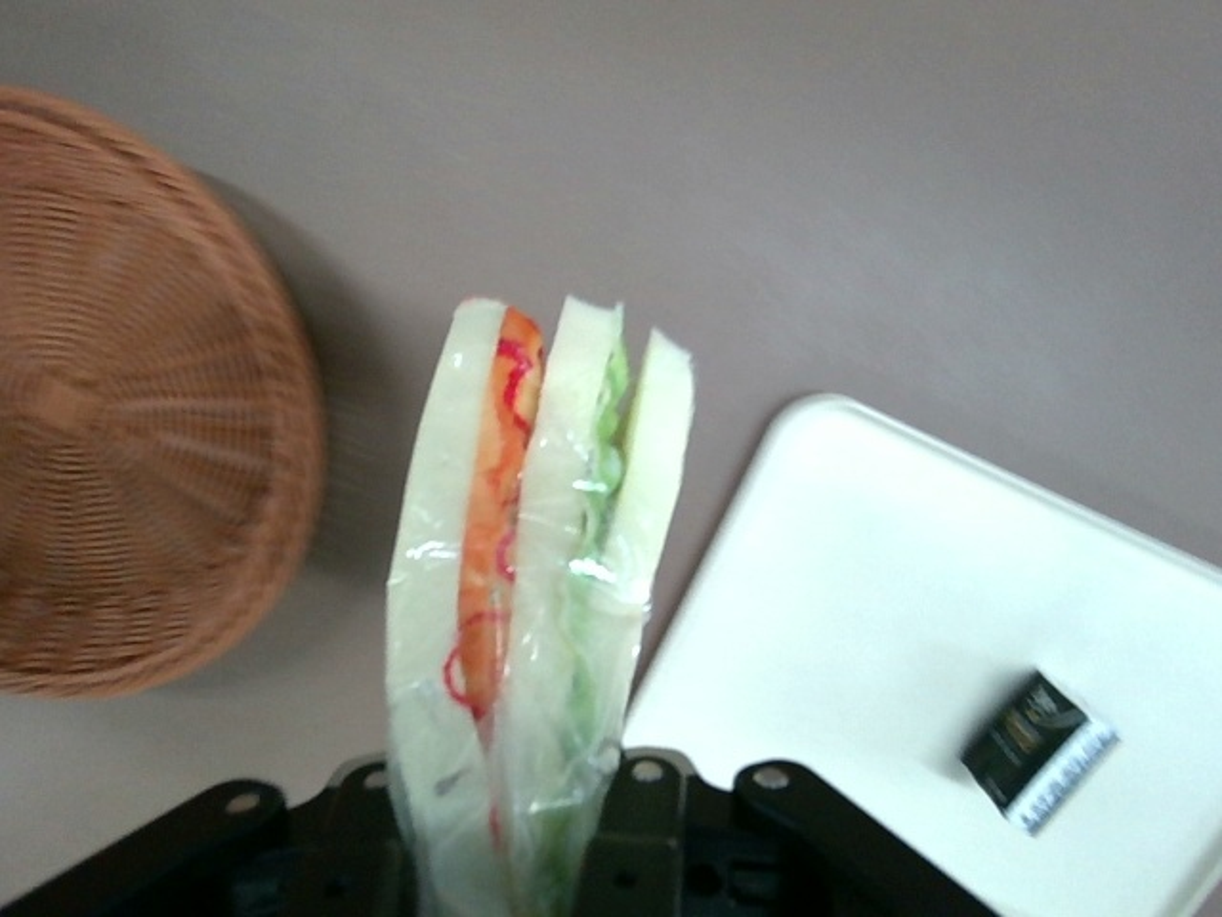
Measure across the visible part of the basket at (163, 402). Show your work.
Actual size ≈ 25.9 cm
Opposite edges: (161, 153), (161, 682)
Apparent size = 682 − 153 = 529 px
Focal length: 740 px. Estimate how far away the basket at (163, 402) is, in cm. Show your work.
Distance = focal length × actual size / apparent size = 740 × 25.9 / 529 = 36.2 cm
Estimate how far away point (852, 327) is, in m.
0.395
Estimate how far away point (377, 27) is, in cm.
36.2
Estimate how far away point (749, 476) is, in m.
0.412
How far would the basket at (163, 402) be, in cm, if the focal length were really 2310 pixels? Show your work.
Distance = focal length × actual size / apparent size = 2310 × 25.9 / 529 = 113.1 cm
